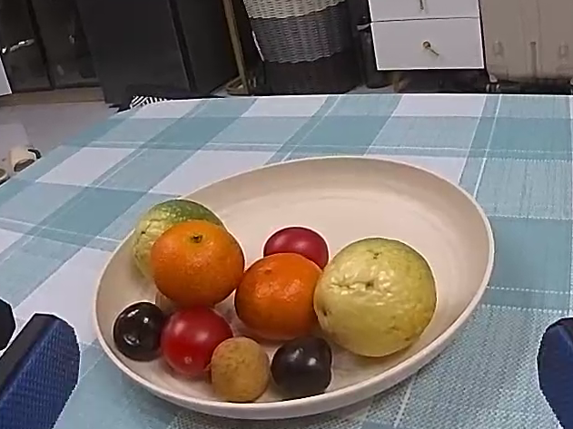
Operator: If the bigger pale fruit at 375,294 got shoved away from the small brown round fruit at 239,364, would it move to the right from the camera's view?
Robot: yes
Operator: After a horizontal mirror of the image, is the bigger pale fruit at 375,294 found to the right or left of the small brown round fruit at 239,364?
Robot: left
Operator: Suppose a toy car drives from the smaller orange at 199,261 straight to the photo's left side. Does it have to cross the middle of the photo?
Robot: no
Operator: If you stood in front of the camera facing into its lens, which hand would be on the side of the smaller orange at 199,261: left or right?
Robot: right
